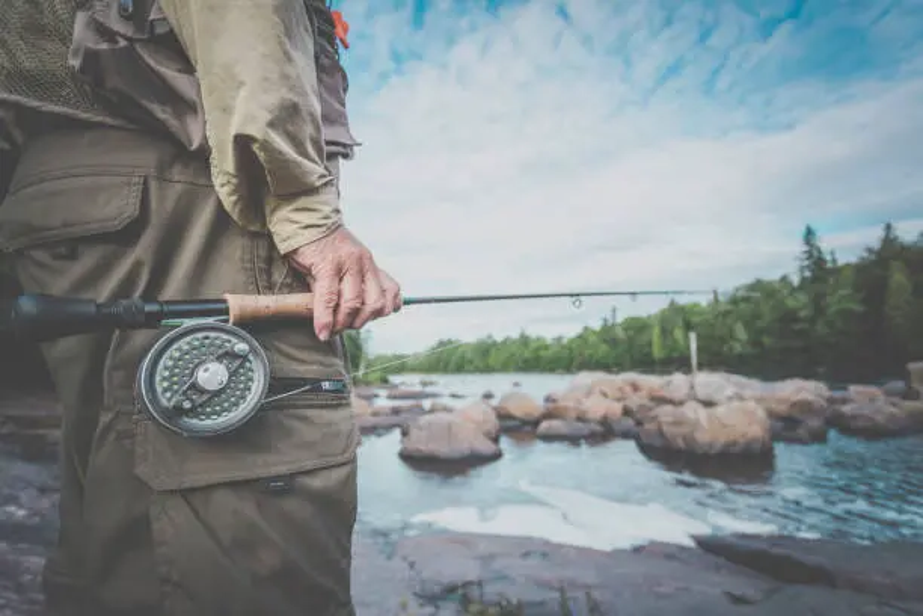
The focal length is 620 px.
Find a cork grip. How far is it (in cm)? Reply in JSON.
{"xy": [269, 307], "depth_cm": 50.6}
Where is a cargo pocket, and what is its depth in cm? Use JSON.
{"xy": [251, 446], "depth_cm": 49.5}
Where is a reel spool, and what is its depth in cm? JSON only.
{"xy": [204, 379], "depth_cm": 49.8}
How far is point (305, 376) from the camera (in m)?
0.525
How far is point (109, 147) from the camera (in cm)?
52.4
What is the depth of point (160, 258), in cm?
52.8
